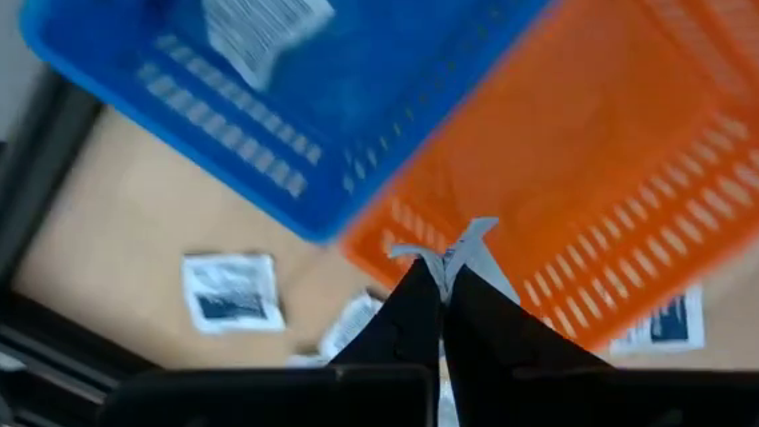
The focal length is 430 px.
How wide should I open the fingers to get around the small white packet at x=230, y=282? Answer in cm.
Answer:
4.9 cm.
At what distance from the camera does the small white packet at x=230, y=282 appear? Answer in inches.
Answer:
8.8 in.
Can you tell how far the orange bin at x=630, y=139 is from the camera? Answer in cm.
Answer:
18.8 cm.
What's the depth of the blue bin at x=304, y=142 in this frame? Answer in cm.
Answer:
18.1 cm.
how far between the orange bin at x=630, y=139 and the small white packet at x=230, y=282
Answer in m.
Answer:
0.204 m.
